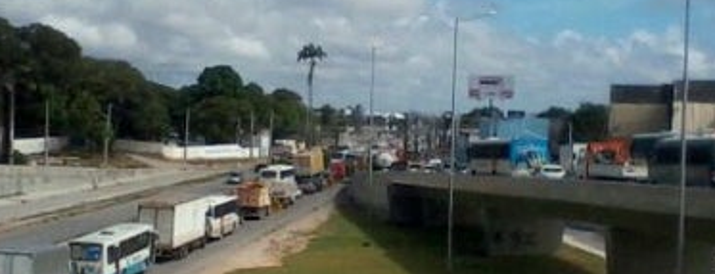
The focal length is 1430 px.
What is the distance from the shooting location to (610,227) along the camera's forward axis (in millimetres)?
52557

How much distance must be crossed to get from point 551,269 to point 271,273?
1636cm

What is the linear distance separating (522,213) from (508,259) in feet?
17.4

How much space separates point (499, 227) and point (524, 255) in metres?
2.05

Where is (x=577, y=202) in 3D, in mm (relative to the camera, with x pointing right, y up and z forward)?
(7737, -2288, 50313)

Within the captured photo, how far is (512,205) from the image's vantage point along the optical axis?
2561 inches

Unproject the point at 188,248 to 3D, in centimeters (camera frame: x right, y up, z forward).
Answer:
(-821, -541, 6974)

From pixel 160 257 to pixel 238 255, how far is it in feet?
12.1

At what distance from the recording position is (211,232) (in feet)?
248

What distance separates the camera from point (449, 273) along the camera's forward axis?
6452 cm

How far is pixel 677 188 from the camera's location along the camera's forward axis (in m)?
41.6

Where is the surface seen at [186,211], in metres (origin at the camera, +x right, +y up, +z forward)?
(-8.17, -3.58, 68.63)

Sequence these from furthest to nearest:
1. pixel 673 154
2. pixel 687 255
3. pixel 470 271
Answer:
pixel 470 271 → pixel 673 154 → pixel 687 255

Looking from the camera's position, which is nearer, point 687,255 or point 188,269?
point 687,255

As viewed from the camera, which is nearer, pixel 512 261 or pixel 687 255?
pixel 687 255

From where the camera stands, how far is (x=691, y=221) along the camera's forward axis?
41.9 metres

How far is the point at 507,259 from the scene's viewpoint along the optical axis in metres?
71.6

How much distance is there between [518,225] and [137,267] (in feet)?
73.5

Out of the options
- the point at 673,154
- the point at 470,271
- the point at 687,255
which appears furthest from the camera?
the point at 470,271

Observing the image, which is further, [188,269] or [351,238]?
[351,238]

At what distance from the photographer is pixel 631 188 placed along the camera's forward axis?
45541mm

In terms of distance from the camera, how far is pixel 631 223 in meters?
48.7

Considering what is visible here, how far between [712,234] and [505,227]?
105 ft
